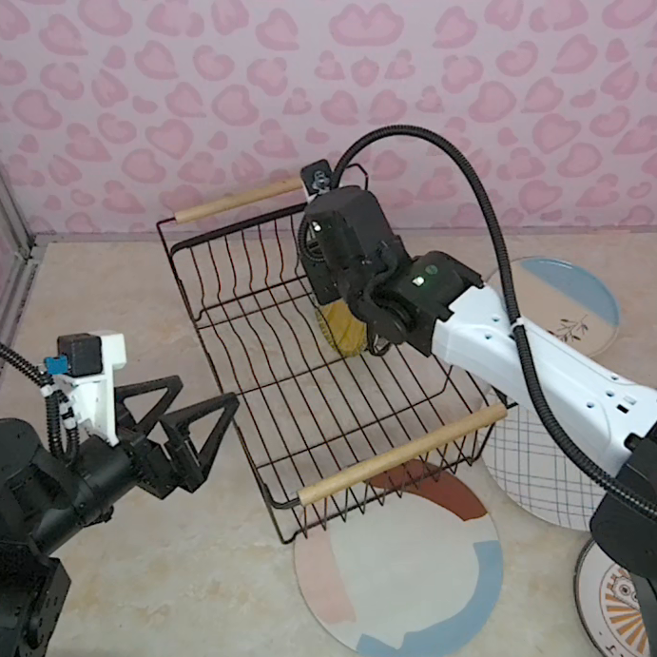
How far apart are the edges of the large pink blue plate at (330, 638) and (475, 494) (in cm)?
25.4
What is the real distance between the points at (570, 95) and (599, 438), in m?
0.702
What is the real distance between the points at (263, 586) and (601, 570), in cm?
40.8
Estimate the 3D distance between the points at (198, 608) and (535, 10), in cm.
88.2
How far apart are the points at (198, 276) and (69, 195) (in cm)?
32.5
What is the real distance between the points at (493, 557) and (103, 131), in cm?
83.4
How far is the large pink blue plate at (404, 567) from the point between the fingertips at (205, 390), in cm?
38.4
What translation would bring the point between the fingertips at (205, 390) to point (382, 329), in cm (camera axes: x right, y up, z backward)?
16.2, 5.9, 4.3
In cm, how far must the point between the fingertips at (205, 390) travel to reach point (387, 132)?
29.8
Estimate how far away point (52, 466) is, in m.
0.539
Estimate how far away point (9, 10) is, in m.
0.955
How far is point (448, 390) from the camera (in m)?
0.983
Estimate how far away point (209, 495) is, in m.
0.929
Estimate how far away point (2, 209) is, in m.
1.185
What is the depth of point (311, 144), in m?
1.130
